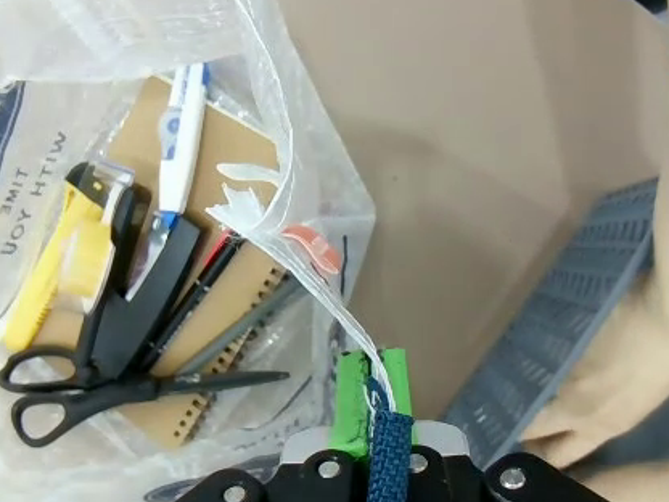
Prompt: For this image, is pixel <92, 184> less than 22 inches away from the camera? Return a boolean.
Response: true

Prompt: From this vantage point, how far off is pixel <463, 61>, in inches? Round it.
Response: about 15 inches

Prompt: please estimate depth for pixel <515, 253>
Measure in inches. Round it.
Response: about 15 inches

Prompt: Pixel <76, 407> — depth, in inches? Round it.
Response: about 14 inches

Prompt: Work out how far pixel <515, 253> is from pixel <76, 407>. Measure in inches. Round it.
Response: about 12 inches

